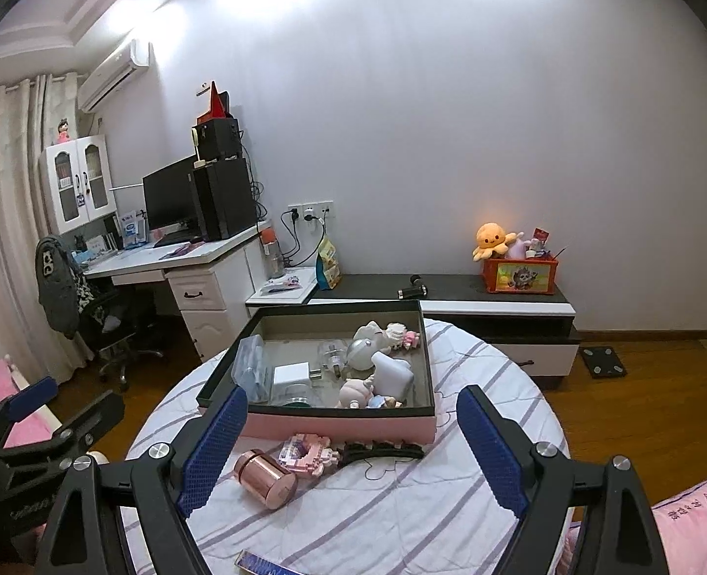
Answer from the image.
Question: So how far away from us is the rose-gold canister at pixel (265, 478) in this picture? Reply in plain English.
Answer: The rose-gold canister at pixel (265, 478) sits about 229 mm away.

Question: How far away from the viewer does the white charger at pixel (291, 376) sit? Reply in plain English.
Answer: 385 mm or so.

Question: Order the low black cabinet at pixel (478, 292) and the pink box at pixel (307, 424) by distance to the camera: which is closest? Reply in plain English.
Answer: Going with the pink box.

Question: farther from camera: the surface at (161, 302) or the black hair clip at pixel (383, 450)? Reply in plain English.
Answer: The surface at (161, 302) is the more distant one.

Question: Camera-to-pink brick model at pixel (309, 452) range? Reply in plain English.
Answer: Its depth is about 275 mm.

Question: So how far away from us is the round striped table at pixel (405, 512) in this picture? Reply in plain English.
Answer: Approximately 218 mm.

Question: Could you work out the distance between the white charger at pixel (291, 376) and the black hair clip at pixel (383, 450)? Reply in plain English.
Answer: Somewhere around 162 mm.

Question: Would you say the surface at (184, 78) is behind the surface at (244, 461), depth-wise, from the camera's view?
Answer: Yes

